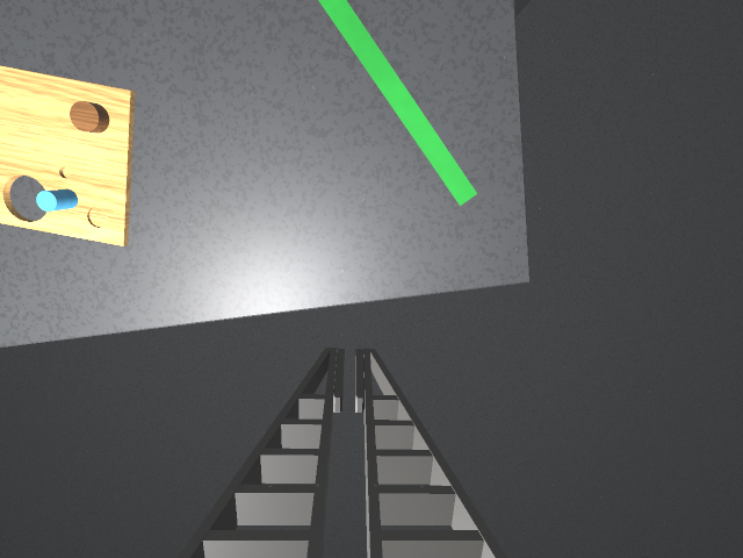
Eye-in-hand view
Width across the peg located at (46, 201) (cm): 2.0
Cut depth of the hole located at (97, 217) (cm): 0.4
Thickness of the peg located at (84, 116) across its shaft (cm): 2.8
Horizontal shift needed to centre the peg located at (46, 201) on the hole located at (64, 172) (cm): 2.6
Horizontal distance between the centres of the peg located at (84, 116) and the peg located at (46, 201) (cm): 8.9
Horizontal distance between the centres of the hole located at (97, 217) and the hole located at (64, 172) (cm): 5.3
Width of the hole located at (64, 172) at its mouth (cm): 1.1
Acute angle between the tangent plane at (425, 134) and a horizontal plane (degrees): 0
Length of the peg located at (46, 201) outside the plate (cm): 3.1
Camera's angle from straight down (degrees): 15
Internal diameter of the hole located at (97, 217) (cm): 2.1
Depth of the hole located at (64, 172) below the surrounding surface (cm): 0.5
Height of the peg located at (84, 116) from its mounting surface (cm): 1.7
